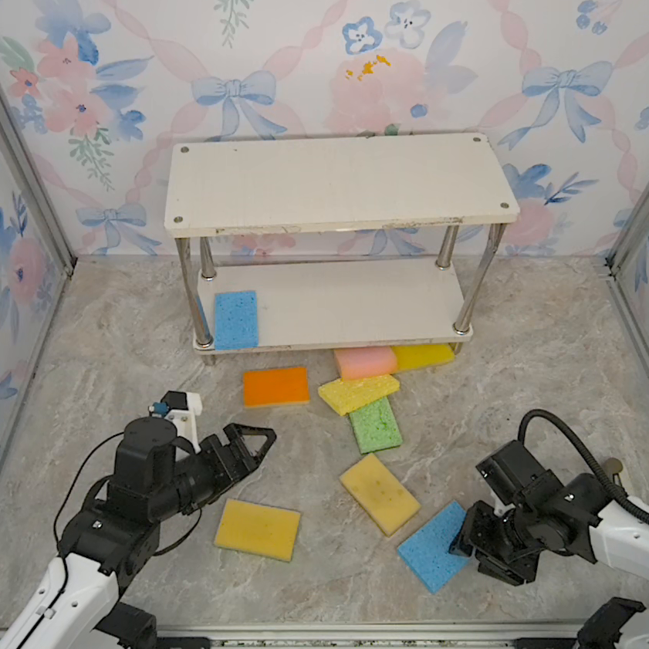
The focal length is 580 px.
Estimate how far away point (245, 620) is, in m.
0.798
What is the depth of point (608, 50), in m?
0.927
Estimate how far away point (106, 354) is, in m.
1.080
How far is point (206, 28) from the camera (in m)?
0.904
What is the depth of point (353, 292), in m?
1.089
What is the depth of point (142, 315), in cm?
113.5
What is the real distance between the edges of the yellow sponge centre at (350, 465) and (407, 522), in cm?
12.1
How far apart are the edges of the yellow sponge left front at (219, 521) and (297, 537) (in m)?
0.120
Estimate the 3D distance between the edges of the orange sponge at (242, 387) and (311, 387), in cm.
12.3
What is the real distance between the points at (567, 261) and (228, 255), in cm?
72.9
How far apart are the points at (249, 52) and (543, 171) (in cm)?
59.2
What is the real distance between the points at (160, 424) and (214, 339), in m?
0.372
